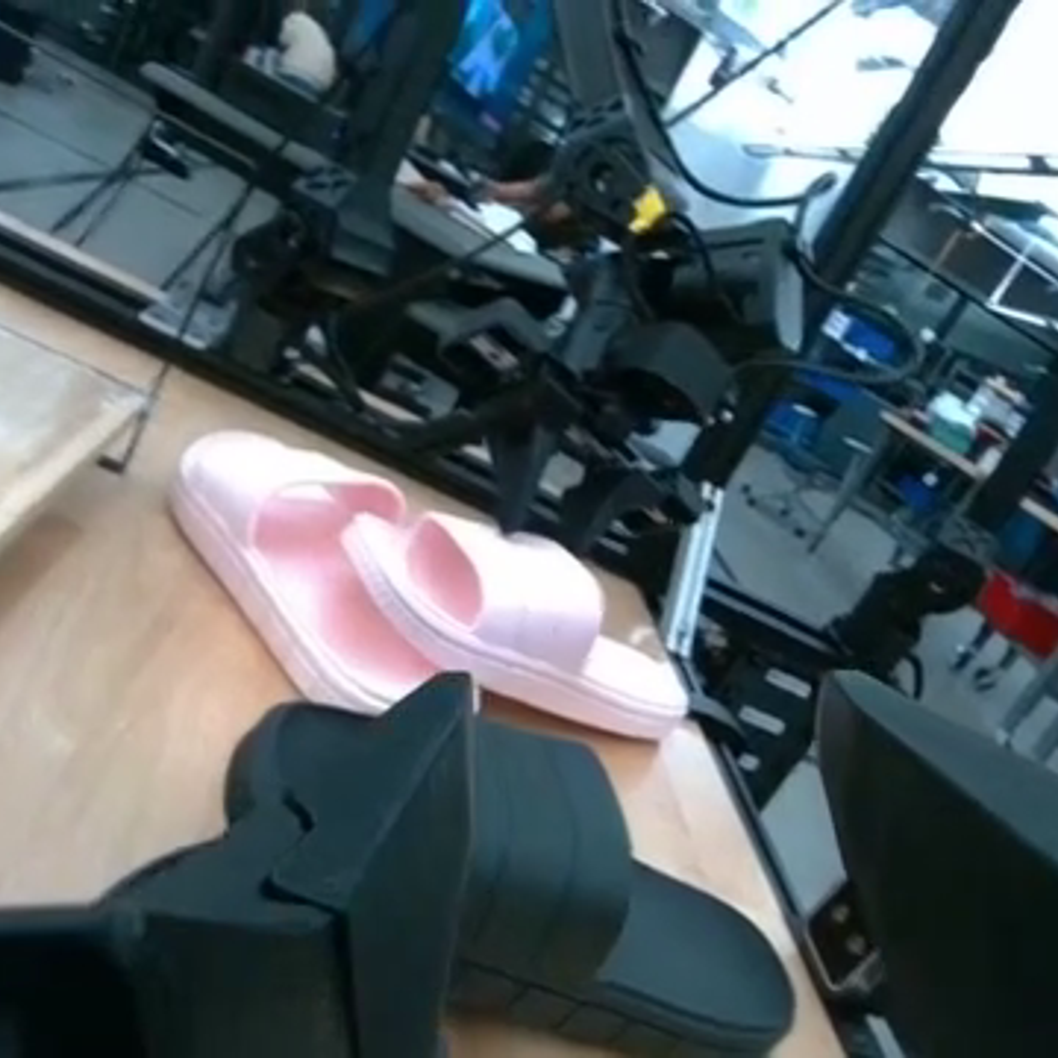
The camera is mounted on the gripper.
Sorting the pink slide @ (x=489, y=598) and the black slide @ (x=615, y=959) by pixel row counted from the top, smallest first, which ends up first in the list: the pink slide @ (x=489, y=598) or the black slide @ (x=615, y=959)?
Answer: the pink slide
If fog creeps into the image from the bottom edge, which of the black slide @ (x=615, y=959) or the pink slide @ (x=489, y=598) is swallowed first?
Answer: the black slide
